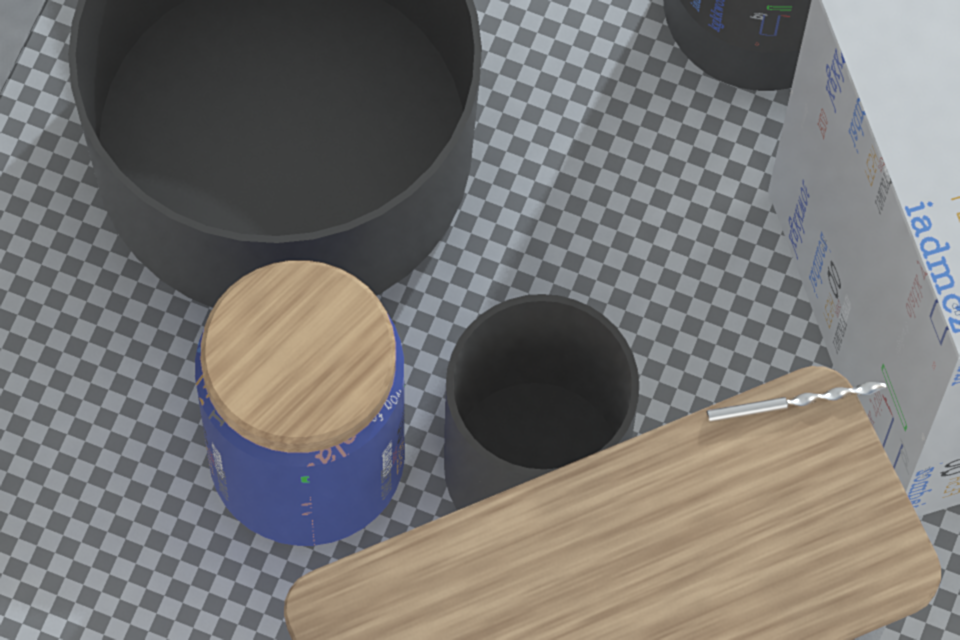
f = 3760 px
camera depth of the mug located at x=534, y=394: 1.6 m.
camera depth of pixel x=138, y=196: 1.5 m.
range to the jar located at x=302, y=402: 1.5 m.
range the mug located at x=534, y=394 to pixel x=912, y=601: 0.3 m.
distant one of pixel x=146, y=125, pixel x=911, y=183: Pixel x=146, y=125.
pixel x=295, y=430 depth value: 1.5 m.
